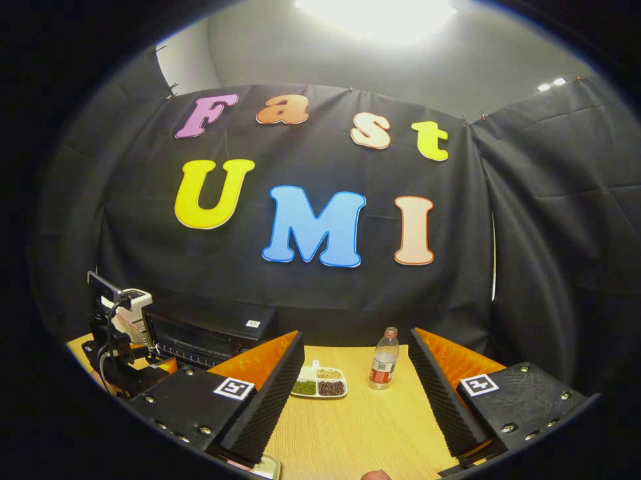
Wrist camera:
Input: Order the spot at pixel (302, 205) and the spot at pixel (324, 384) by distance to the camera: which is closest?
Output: the spot at pixel (324, 384)
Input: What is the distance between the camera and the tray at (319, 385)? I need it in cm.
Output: about 43.2cm
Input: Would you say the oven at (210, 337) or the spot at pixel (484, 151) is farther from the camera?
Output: the spot at pixel (484, 151)
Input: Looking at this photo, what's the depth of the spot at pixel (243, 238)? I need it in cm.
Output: about 72.7cm
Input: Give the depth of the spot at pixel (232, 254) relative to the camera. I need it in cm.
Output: about 72.1cm
